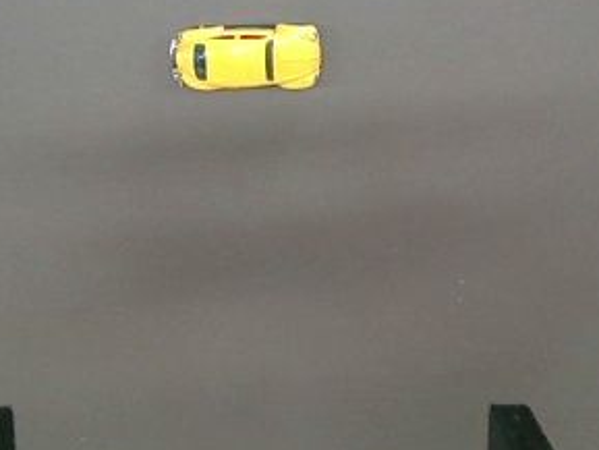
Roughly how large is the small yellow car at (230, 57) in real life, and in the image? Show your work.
Physical size ≈ 10.9 cm
Edge pixels: (170, 57), (320, 57)
Size in the image = 320 - 170 = 150 px
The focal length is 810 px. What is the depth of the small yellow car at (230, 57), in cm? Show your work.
Depth = focal length × physical size / size in the image = 810 × 10.9 / 150 = 58.9 cm
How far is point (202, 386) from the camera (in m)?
0.668
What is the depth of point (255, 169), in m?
0.625
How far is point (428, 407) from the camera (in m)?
0.679
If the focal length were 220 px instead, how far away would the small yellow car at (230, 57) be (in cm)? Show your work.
Depth = focal length × physical size / size in the image = 220 × 10.9 / 150 = 16.0 cm
